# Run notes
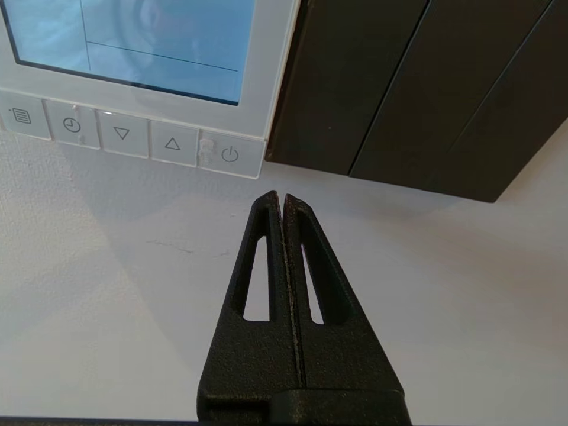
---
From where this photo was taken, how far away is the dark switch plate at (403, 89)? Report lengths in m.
0.112
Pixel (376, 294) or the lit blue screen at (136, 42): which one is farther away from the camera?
pixel (376, 294)
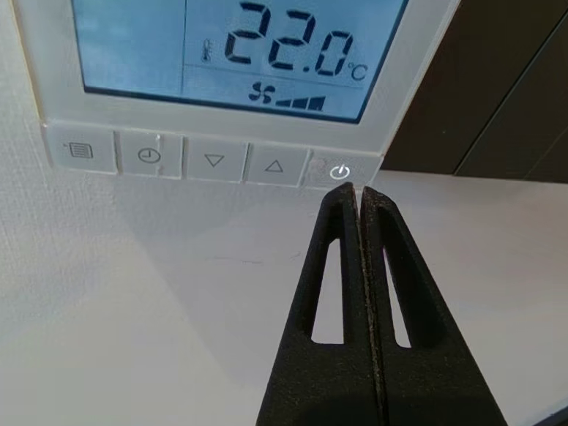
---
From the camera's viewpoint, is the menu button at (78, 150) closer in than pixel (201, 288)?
Yes
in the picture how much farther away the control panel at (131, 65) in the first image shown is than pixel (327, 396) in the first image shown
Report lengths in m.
0.034
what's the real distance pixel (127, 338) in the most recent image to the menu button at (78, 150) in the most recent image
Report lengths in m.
0.132
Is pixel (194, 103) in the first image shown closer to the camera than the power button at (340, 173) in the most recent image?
Yes
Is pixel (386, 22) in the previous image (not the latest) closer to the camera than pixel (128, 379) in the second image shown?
Yes
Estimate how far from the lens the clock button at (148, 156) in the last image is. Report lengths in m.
0.123
